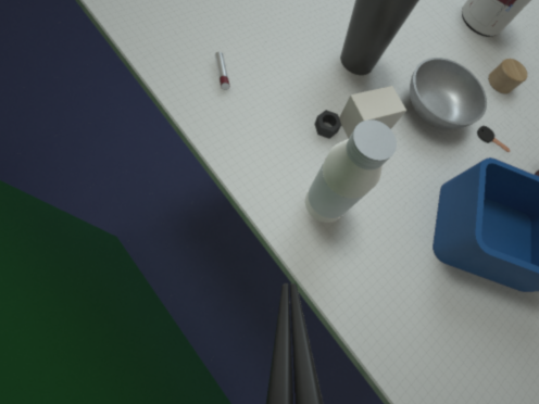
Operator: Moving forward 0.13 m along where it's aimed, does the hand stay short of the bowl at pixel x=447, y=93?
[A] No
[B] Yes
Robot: B
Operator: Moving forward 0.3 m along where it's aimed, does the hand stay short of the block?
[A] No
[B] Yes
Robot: A
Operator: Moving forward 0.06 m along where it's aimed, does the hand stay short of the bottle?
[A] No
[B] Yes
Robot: B
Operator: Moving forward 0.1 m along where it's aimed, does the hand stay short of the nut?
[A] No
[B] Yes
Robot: B
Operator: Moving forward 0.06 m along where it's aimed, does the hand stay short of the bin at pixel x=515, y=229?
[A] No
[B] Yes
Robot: B
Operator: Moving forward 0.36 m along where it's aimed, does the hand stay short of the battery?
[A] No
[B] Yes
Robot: A
